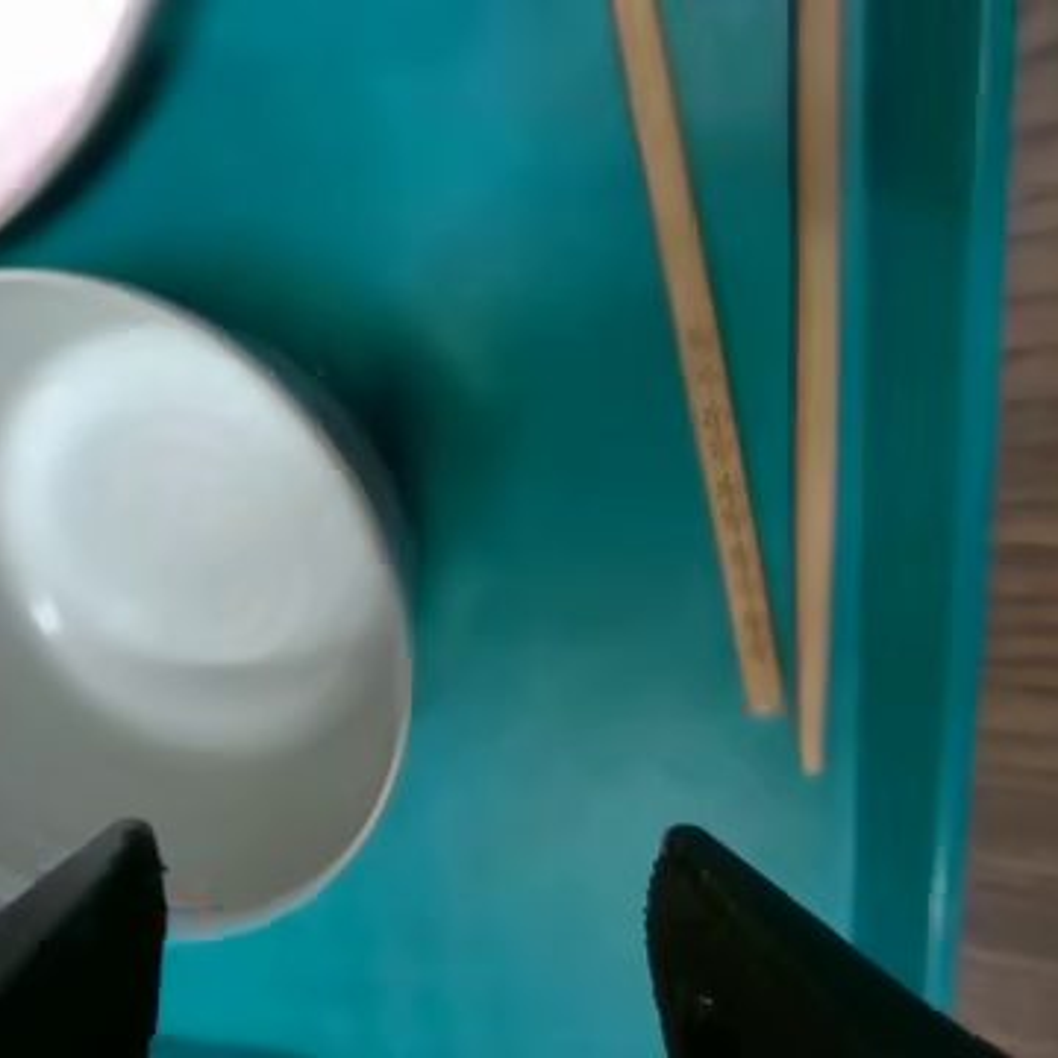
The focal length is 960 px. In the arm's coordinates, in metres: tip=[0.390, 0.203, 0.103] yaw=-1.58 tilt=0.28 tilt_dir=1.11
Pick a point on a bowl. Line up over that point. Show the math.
Bowl: pixel (80, 527)
Spot straight below the gripper: (534, 554)
Gap right in the image ≈ -0.098 m
Gap up in the image ≈ -0.001 m
Image right, in the arm's axes = (cos(yaw), sin(yaw)) = (cos(-1.58), sin(-1.58)) = (-0.009, -1.000)
Image up, in the arm's axes = (-sin(yaw), cos(yaw)) = (1.000, -0.009)
Move = gap right × image right + gap up × image up = -0.098 × (-0.009, -1.000) + (-0.001) × (1.000, -0.009) = (0.000, 0.098) m
Goal = tip + move = (0.390, 0.203) + (0.000, 0.098) = (0.390, 0.301) m
Length of the move = √(0.000² + 0.098²) = 0.098 m
Lined up already (within 0.02 m)? 0.098 ≥ 0.02, so no
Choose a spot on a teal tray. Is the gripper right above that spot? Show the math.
Teal tray: pixel (357, 180)
Spot straight below the gripper: (534, 554)
Gap right in the image ≈ -0.035 m
Gap up in the image ≈ 0.070 m
Image right, in the arm's axes = (cos(yaw), sin(yaw)) = (cos(-1.58), sin(-1.58)) = (-0.009, -1.000)
Image up, in the arm's axes = (-sin(yaw), cos(yaw)) = (1.000, -0.009)
Move = gap right × image right + gap up × image up = -0.035 × (-0.009, -1.000) + 0.070 × (1.000, -0.009) = (0.070, 0.034) m
Goal = tip + move = (0.390, 0.203) + (0.070, 0.034) = (0.460, 0.237) m
Length of the move = √(0.070² + 0.034²) = 0.078 m
Lined up (within 0.02 m)? 0.078 ≥ 0.02, so no
